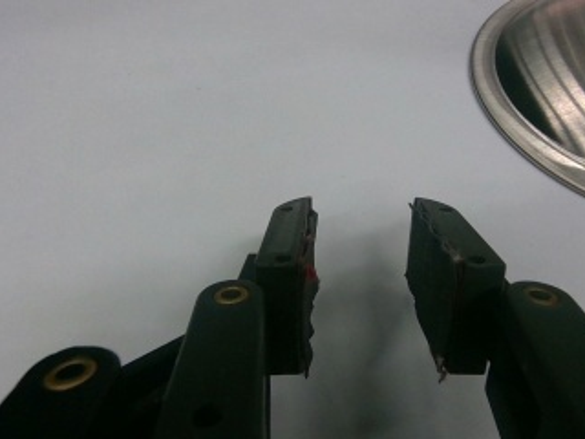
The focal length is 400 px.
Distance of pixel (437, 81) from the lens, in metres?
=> 0.160
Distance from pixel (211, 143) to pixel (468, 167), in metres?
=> 0.097
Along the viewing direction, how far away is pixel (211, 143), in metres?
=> 0.158
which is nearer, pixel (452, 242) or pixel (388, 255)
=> pixel (452, 242)
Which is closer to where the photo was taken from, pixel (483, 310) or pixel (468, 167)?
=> pixel (483, 310)
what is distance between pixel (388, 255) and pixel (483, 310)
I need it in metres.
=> 0.057
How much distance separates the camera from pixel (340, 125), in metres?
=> 0.154
